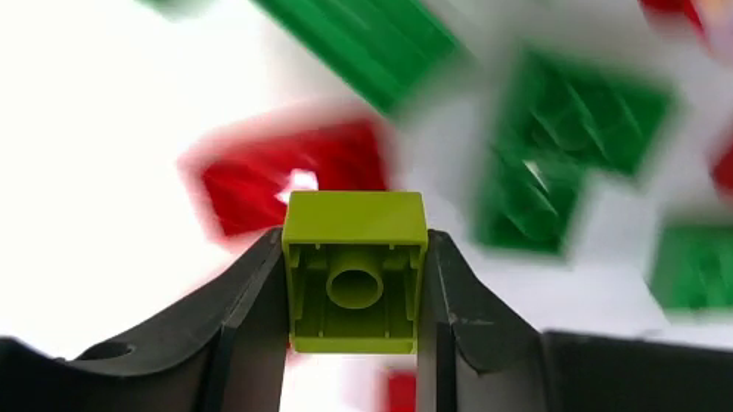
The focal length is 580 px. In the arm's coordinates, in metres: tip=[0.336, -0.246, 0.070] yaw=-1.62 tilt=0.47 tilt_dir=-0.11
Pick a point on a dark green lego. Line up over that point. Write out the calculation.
Dark green lego: at (711, 266)
Going straight down, the gripper lands at: (342, 247)
Gap right in the image ~ 0.130 m
Gap up in the image ~ -0.034 m
Image right, in the arm's axes = (cos(yaw), sin(yaw)) = (cos(-1.62), sin(-1.62)) = (-0.049, -0.999)
Image up, in the arm's axes = (-sin(yaw), cos(yaw)) = (0.999, -0.049)
Move = gap right * image right + gap up * image up = 0.130 * (-0.049, -0.999) + (-0.034) * (0.999, -0.049) = (-0.040, -0.128) m
New position = tip + move = (0.336, -0.246) + (-0.040, -0.128) = (0.296, -0.374) m
Length of the move = sqrt((-0.040)**2 + (-0.128)**2) = 0.134 m
Lined up to begin with (within 0.02 m)? 0.134 >= 0.02, so no
